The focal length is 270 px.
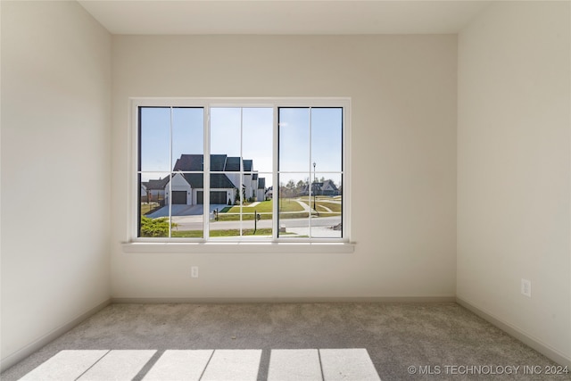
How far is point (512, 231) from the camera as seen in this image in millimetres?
2291

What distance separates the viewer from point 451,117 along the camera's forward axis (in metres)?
2.95

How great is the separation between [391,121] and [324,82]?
2.77 ft

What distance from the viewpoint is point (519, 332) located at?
2207mm

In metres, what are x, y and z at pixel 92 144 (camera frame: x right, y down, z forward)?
(-1.91, -0.45, 2.69)

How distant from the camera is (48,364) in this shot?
1921 millimetres

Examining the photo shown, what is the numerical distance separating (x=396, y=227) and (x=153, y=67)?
3.17 m

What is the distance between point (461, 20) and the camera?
2.73 metres

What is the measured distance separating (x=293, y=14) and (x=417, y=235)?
259cm

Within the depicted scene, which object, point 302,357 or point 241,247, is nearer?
point 302,357

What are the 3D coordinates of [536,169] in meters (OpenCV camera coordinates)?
(1.93, -0.16, 2.08)

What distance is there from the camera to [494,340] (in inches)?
87.0

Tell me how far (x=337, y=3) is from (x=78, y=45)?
2427mm

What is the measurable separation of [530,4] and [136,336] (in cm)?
416

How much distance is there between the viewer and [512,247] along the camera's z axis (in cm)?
229

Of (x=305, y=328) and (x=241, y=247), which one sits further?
(x=241, y=247)

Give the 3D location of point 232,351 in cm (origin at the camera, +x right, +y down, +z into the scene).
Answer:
(-41, 123, 207)

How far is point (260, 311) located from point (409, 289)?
1616 millimetres

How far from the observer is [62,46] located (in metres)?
2.36

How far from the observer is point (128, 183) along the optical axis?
9.78ft

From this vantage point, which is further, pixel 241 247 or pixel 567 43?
pixel 241 247
